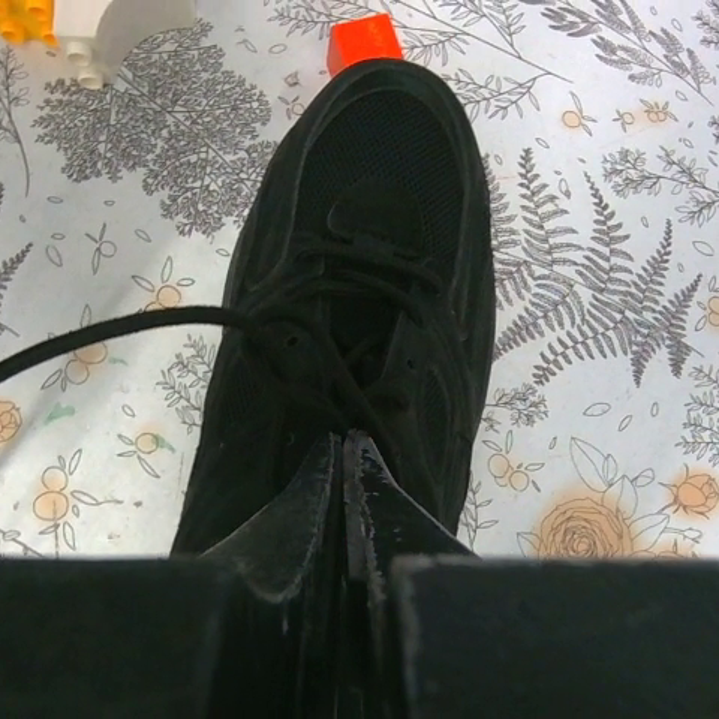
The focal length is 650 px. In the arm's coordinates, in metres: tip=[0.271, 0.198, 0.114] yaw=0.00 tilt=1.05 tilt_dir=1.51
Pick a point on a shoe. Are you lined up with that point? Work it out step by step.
Shoe: at (361, 258)
Where the gripper would land, going straight down: (318, 460)
Error right in the image: about 0.008 m
Error up in the image: about 0.056 m
Image right, in the arm's axes = (cos(yaw), sin(yaw)) = (cos(0.00), sin(0.00)) = (1.000, 0.000)
Image up, in the arm's axes = (-sin(yaw), cos(yaw)) = (0.000, 1.000)
Move = error right * image right + error up * image up = 0.008 * (1.000, 0.000) + 0.056 * (0.000, 1.000) = (0.008, 0.056) m
Goal = tip + move = (0.271, 0.198) + (0.008, 0.056) = (0.279, 0.254) m
Length of the move = sqrt(0.008^2 + 0.056^2) = 0.057 m
Lined up (within 0.02 m)? 0.057 >= 0.02, so no
